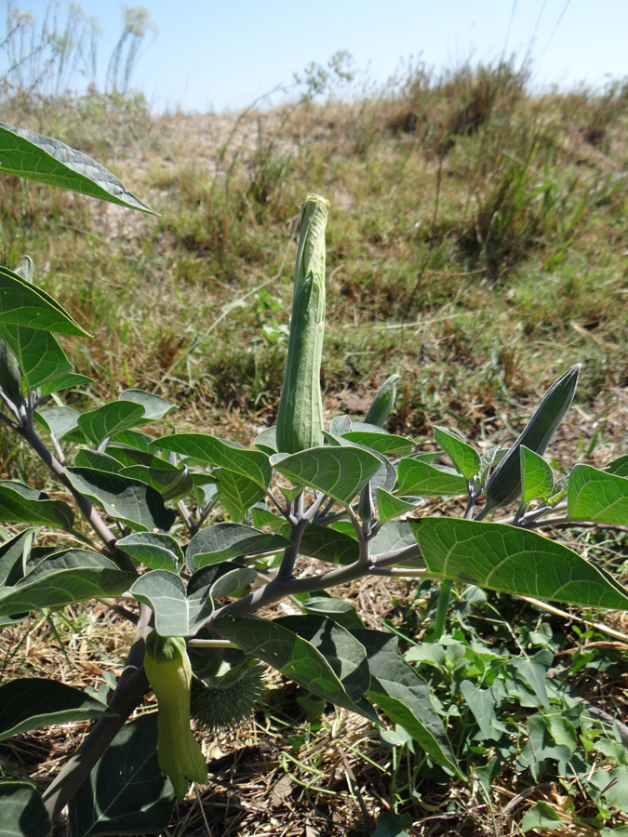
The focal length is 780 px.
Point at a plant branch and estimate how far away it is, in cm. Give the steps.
Position in the image: (104, 725)
Edge pixels: (52, 820), (151, 612)
Apparent size = √((151 - 52)² + (820 - 612)²) = 230 px
True size ≈ 10.6 cm
Distance from the camera = focal length · true size / apparent size = 780 · 10.6 / 230 = 35.9 cm
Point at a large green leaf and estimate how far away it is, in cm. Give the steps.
Position in the image: (297, 657)
Edge pixels: (222, 617), (371, 710)
Apparent size = √((371 - 222)² + (710 - 617)²) = 176 px
True size ≈ 7.5 cm
Distance from the camera = focal length · true size / apparent size = 780 · 7.5 / 176 = 33.2 cm
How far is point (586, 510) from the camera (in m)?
0.326
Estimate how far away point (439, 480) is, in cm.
35.7
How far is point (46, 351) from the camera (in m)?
0.376
